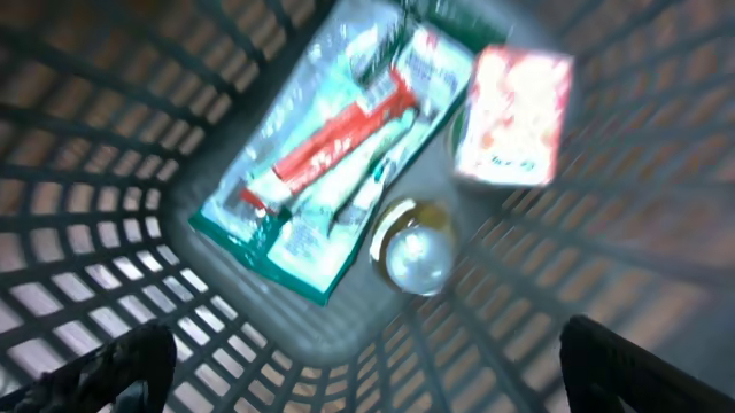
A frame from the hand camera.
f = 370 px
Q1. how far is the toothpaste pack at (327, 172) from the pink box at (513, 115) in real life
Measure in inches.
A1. It comes to 6.0 in.

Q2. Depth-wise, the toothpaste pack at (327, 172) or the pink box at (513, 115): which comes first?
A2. Should be the pink box.

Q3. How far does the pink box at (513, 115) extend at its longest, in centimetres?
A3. I'd say 8.0 cm.

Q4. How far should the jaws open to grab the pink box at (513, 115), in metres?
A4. Around 0.057 m, I'd say.

